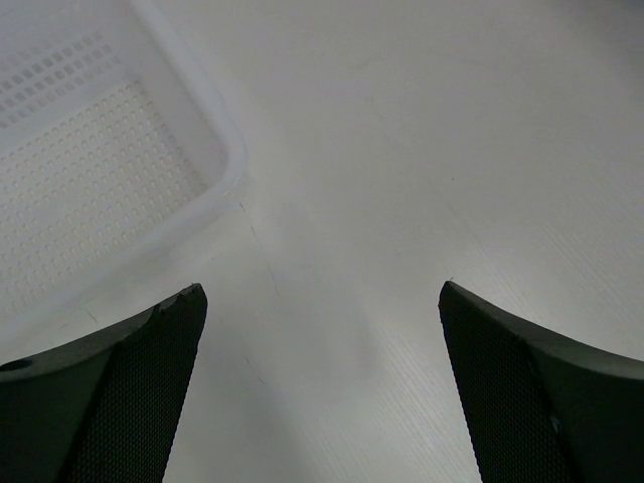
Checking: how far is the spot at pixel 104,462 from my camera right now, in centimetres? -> 8.3
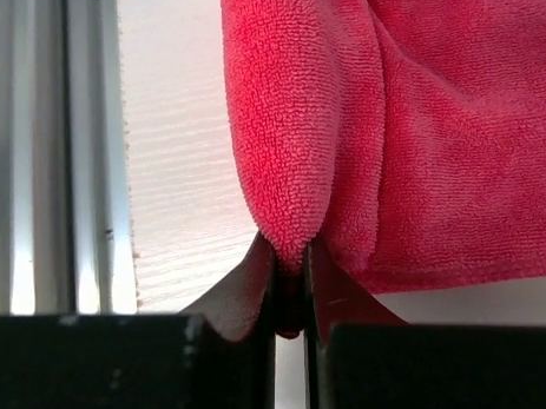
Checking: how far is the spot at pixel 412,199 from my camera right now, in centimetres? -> 15.6
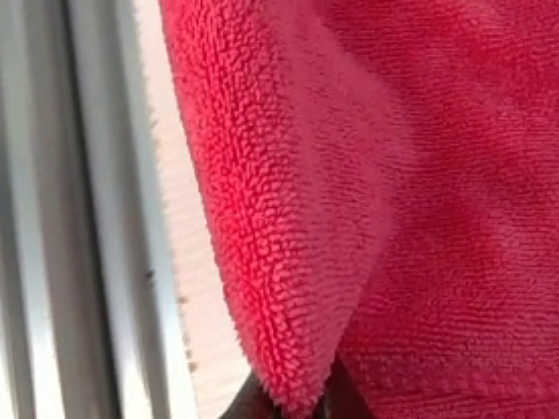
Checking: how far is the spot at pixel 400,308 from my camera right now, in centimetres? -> 16.0
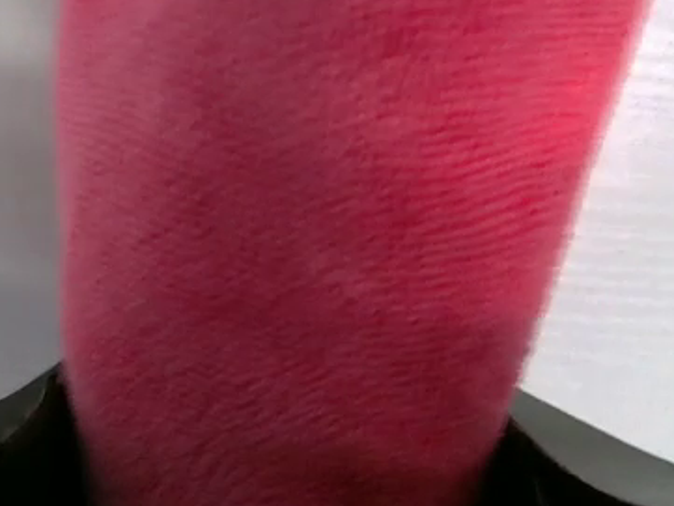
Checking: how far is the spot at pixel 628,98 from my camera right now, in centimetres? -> 13.7
